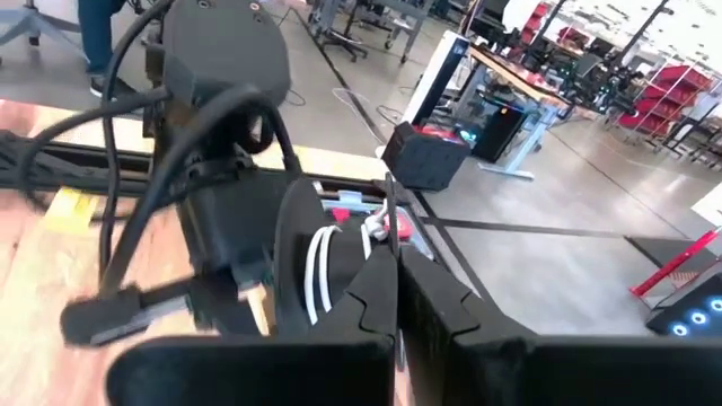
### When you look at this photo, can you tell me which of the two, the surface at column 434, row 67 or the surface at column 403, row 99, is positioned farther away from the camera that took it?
the surface at column 403, row 99

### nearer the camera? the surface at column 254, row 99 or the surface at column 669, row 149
the surface at column 254, row 99

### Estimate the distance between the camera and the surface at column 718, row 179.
5.24 meters

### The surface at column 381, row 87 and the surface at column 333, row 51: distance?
0.91 meters

